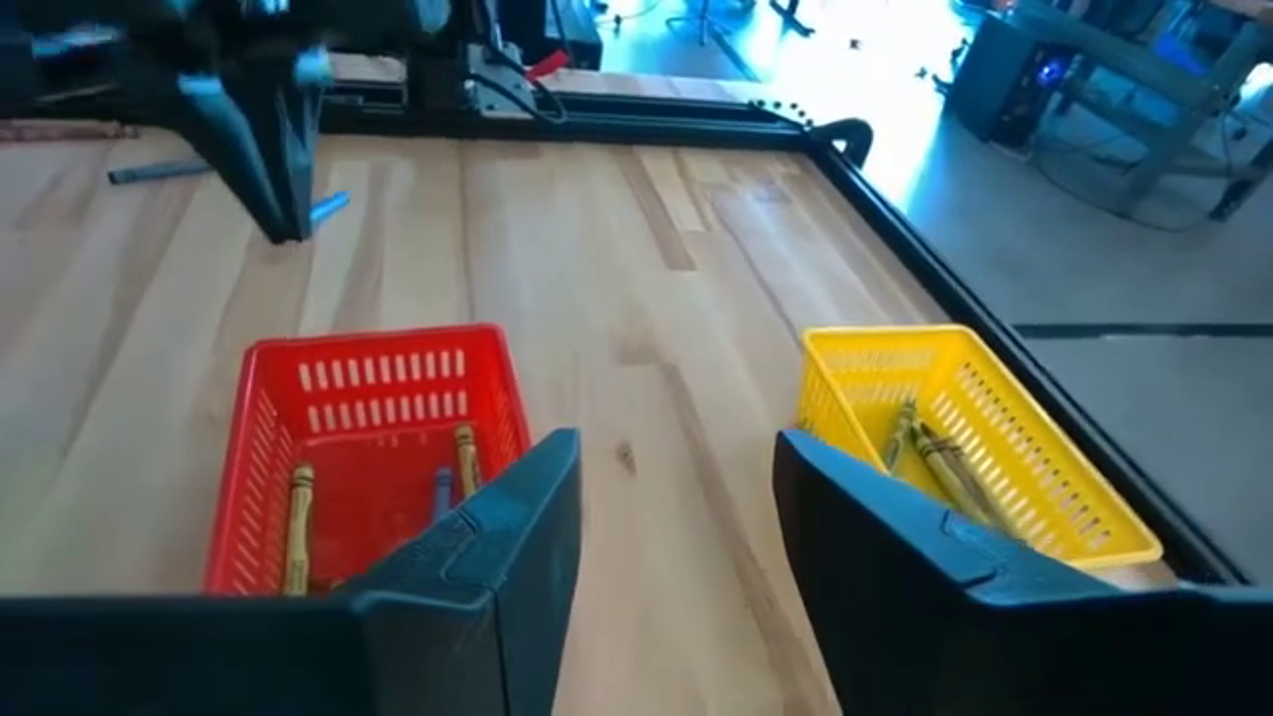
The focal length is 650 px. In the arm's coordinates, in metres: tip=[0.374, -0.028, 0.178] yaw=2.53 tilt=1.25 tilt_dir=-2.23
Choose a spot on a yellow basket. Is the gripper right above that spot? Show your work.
Yellow basket: pixel (872, 366)
Spot straight below the gripper: below the image
Error right in the image ≈ 0.146 m
Error up in the image ≈ 0.210 m
Image right, in the arm's axes = (cos(yaw), sin(yaw)) = (cos(2.53), sin(2.53)) = (-0.819, 0.574)
Image up, in the arm's axes = (-sin(yaw), cos(yaw)) = (-0.574, -0.819)
Move = error right × image right + error up × image up = 0.146 × (-0.819, 0.574) + 0.210 × (-0.574, -0.819) = (-0.240, -0.088) m
Target = tip + move = (0.374, -0.028) + (-0.240, -0.088) = (0.134, -0.116) m
Distance to move = √((-0.240)² + (-0.088)²) = 0.256 m
Lined up (within 0.02 m)? 0.256 ≥ 0.02, so no
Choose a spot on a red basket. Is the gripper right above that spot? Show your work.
Red basket: pixel (355, 400)
Spot straight below the gripper: below the image
Error right in the image ≈ -0.126 m
Error up in the image ≈ 0.156 m
Image right, in the arm's axes = (cos(yaw), sin(yaw)) = (cos(2.53), sin(2.53)) = (-0.819, 0.574)
Image up, in the arm's axes = (-sin(yaw), cos(yaw)) = (-0.574, -0.819)
Move = error right × image right + error up × image up = -0.126 × (-0.819, 0.574) + 0.156 × (-0.574, -0.819) = (0.014, -0.200) m
Target = tip + move = (0.374, -0.028) + (0.014, -0.200) = (0.388, -0.228) m
Distance to move = √(0.014² + (-0.200)²) = 0.200 m
Lined up (within 0.02 m)? 0.200 ≥ 0.02, so no
